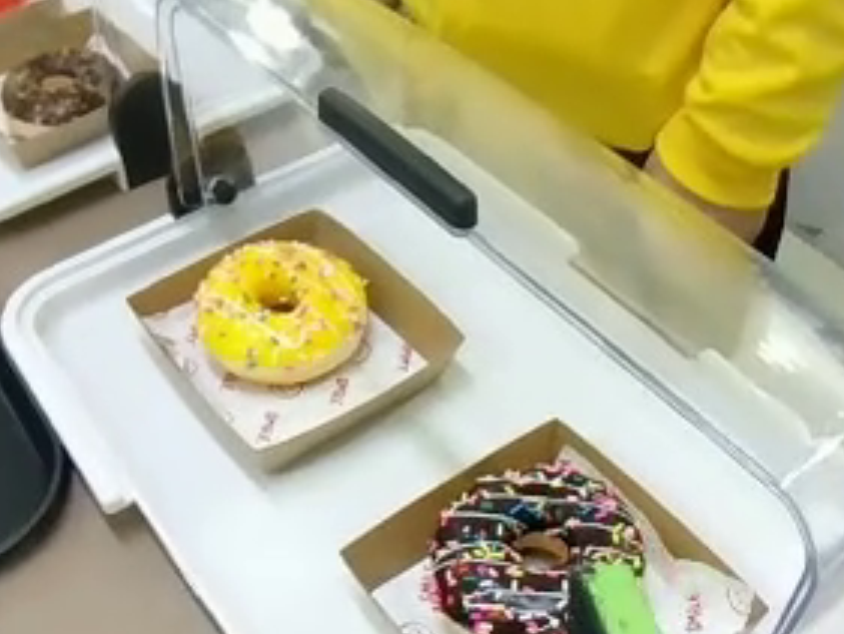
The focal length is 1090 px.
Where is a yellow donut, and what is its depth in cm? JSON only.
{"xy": [277, 304], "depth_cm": 60.6}
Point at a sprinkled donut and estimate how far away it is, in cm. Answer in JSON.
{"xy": [512, 542], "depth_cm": 45.3}
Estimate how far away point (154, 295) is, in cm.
61.3
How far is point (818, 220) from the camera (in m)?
1.960
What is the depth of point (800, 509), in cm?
32.2
